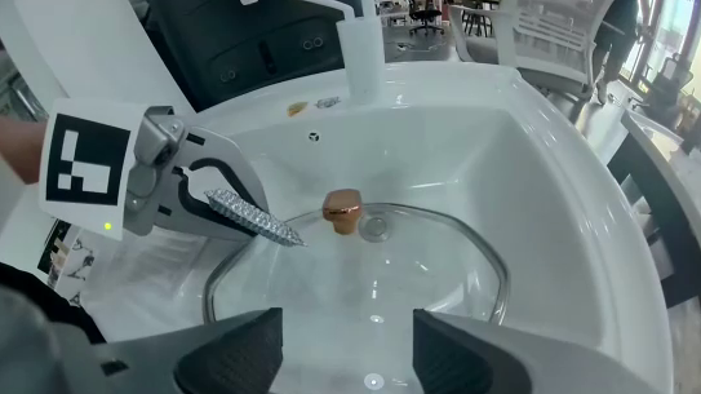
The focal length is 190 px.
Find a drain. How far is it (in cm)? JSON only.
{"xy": [375, 229], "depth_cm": 33.1}
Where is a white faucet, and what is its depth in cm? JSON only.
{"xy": [363, 57], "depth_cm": 20.7}
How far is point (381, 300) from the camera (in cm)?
26.1
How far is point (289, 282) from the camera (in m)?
0.292
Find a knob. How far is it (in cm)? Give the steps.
Location: (344, 208)
Endpoints: (323, 211), (362, 211)
Span in pixels = 362 − 323 = 39 px
True span ≈ 3.3 cm
Distance = focal length × true span / span in pixels = 190 × 3.3 / 39 = 16.1 cm
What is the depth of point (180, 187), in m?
0.135
